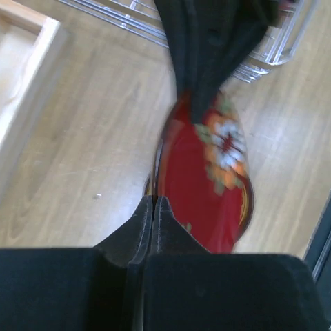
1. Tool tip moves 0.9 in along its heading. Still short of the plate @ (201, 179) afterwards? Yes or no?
yes
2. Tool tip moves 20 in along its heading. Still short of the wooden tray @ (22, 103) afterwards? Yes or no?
no
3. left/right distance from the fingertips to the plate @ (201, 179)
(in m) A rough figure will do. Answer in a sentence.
The horizontal offset in the image from the tool tip to the plate @ (201, 179) is 0.03 m right.
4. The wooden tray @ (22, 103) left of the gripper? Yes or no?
yes
